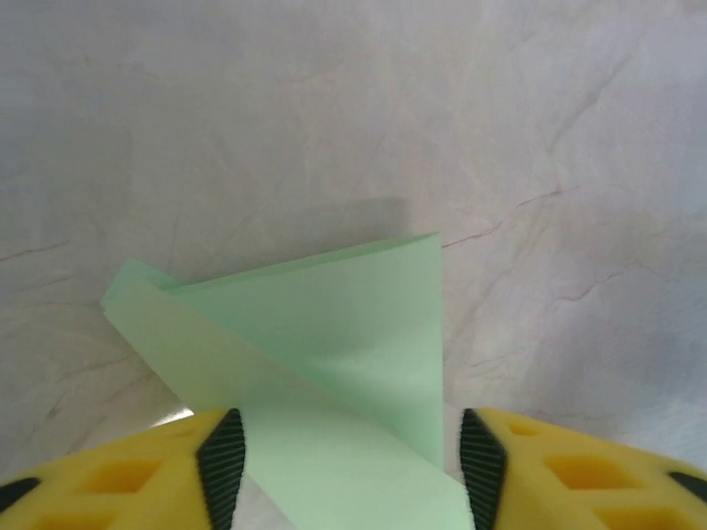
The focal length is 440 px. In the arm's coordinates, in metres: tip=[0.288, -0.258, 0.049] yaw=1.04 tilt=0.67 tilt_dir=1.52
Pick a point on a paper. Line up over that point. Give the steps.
Paper: pixel (335, 472)
Spot straight below the gripper: (305, 396)
Error right in the picture: about 0.009 m
Error up in the picture: about -0.026 m
Picture right, in the arm's axes = (cos(yaw), sin(yaw)) = (cos(1.04), sin(1.04)) = (0.506, 0.862)
Picture up, in the arm's axes = (-sin(yaw), cos(yaw)) = (-0.862, 0.506)
Move = error right * picture right + error up * picture up = 0.009 * (0.506, 0.862) + (-0.026) * (-0.862, 0.506) = (0.027, -0.005) m
Goal = tip + move = (0.288, -0.258) + (0.027, -0.005) = (0.315, -0.263) m
Length of the move = sqrt(0.027^2 + (-0.005)^2) = 0.027 m
Lined up already (within 0.02 m)? 0.027 >= 0.02, so no
